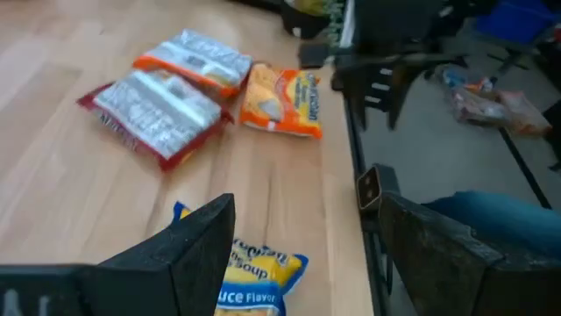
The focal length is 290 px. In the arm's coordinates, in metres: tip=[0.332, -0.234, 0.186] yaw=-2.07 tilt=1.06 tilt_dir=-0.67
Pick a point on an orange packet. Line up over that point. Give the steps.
Orange packet: at (280, 101)
Spot straight below the gripper: (246, 298)
Gap right in the image ≈ 0.028 m
Gap up in the image ≈ 0.245 m
Image right, in the arm's axes = (cos(yaw), sin(yaw)) = (cos(-2.07), sin(-2.07)) = (-0.479, -0.878)
Image up, in the arm's axes = (-sin(yaw), cos(yaw)) = (0.878, -0.479)
Move = gap right × image right + gap up × image up = 0.028 × (-0.479, -0.878) + 0.245 × (0.878, -0.479) = (0.202, -0.142) m
New position = tip + move = (0.332, -0.234) + (0.202, -0.142) = (0.534, -0.376) m
Length of the move = √(0.202² + (-0.142)²) = 0.247 m
Lined up before moving (within 0.02 m)? 0.247 ≥ 0.02, so no
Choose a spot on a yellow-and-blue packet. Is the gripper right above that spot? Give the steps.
Yellow-and-blue packet: at (255, 280)
Spot straight below the gripper: (246, 298)
Gap right in the image ≈ 0.006 m
Gap up in the image ≈ 0.014 m
Image right, in the arm's axes = (cos(yaw), sin(yaw)) = (cos(-2.07), sin(-2.07)) = (-0.479, -0.878)
Image up, in the arm's axes = (-sin(yaw), cos(yaw)) = (0.878, -0.479)
Move = gap right × image right + gap up × image up = 0.006 × (-0.479, -0.878) + 0.014 × (0.878, -0.479) = (0.009, -0.012) m
New position = tip + move = (0.332, -0.234) + (0.009, -0.012) = (0.341, -0.246) m
Length of the move = √(0.009² + (-0.012)²) = 0.015 m
Lined up (within 0.02 m)? 0.015 < 0.02, so yes
